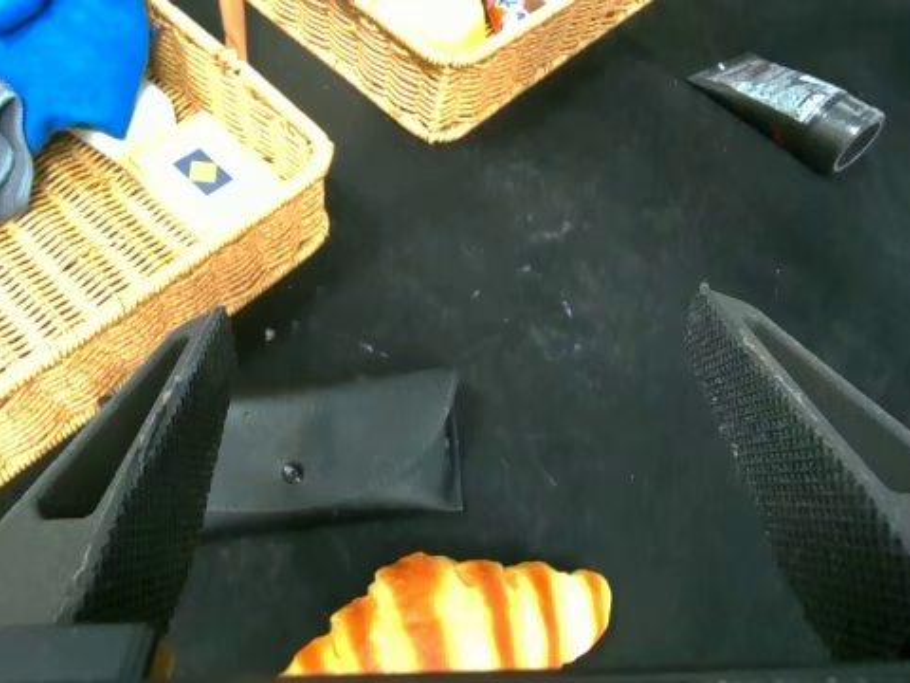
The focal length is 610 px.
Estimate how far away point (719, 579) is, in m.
0.308
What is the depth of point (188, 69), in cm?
37.2
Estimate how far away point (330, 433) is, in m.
0.287
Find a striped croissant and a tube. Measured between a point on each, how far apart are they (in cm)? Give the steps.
Striped croissant: at (471, 615), depth: about 24.7 cm
Tube: at (804, 112), depth: about 43.9 cm
Offset in the image plane: about 37.9 cm
Depth offset = 43.9 - 24.7 = 19.2 cm
Total distance = sqrt(offset in the image plane^2 + depth offset^2) = sqrt(37.9^2 + 19.2^2) = 42.5 cm
